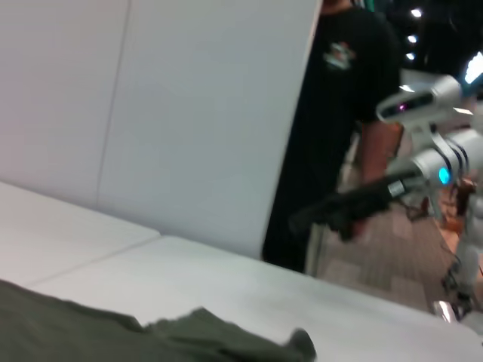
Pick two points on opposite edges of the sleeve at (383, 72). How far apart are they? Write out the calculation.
True size ≈ 8.0 cm
Opposite edges: (360, 70), (400, 74)
Apparent size = √((400 - 360)² + (74 - 70)²) = 40 px
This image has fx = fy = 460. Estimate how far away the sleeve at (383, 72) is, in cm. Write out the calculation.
Depth = focal length · true size / apparent size = 460 · 8.0 / 40 = 92.0 cm
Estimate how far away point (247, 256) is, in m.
0.931
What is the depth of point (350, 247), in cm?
373.0
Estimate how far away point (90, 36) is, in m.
0.985
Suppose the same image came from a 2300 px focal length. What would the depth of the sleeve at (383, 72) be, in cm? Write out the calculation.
Depth = focal length · true size / apparent size = 2300 · 8.0 / 40 = 460.0 cm
